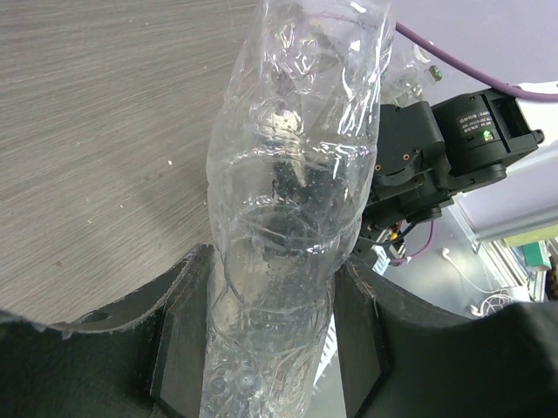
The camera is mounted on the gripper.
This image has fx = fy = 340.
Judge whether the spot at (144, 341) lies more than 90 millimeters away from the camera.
No

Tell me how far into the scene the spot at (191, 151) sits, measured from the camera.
I'd estimate 426 millimeters.

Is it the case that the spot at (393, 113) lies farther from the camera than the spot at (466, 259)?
No

